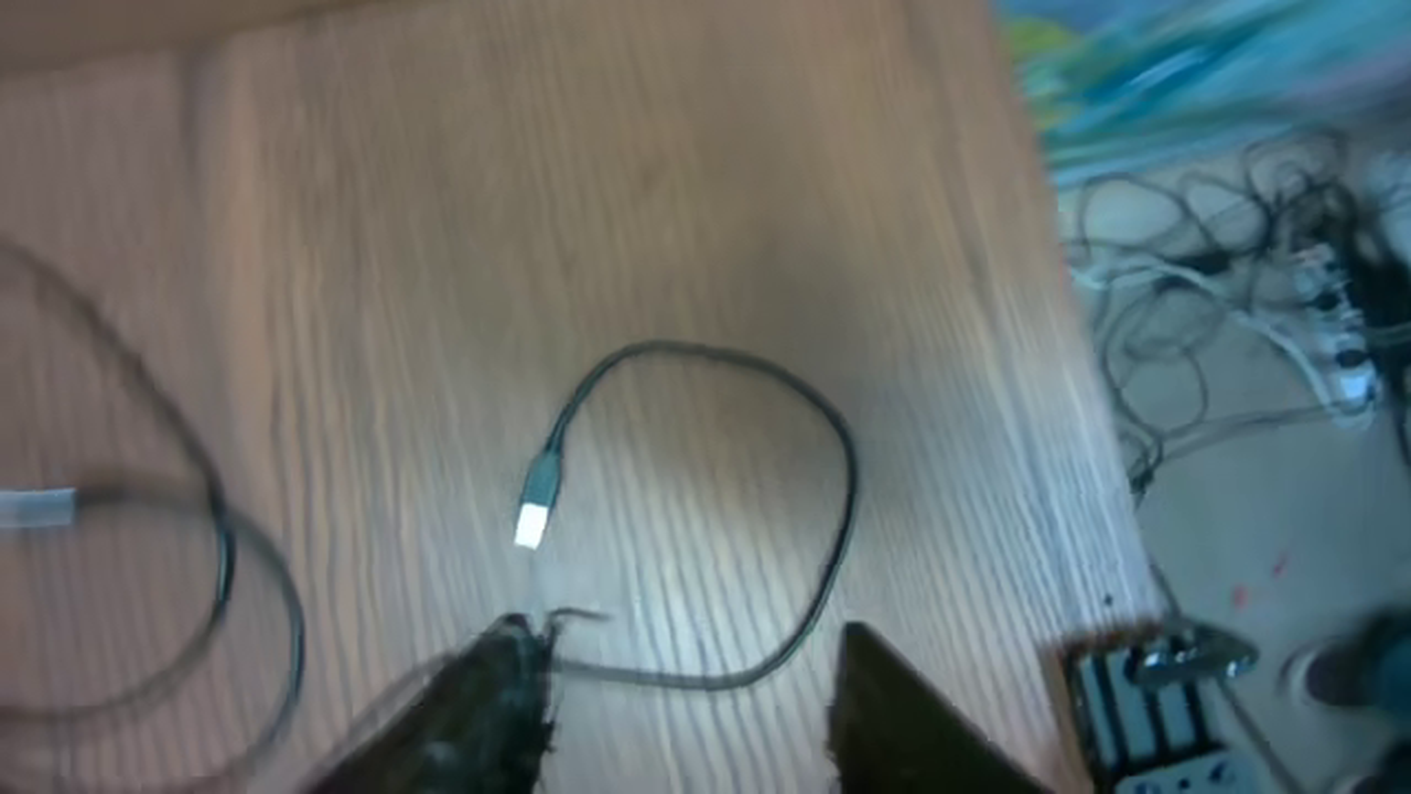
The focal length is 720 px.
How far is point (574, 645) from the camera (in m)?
0.351
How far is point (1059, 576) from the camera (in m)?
0.361
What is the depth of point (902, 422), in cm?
36.2
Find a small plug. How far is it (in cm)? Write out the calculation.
Location: (545, 470)
Opposite edges: (526, 545), (550, 451)
Span in the image = √((550 − 526)² + (545 − 451)²) = 97 px
Physical span ≈ 4.8 cm
Distance = focal length × physical span ÷ span in the image = 720 × 4.8 ÷ 97 = 35.6 cm
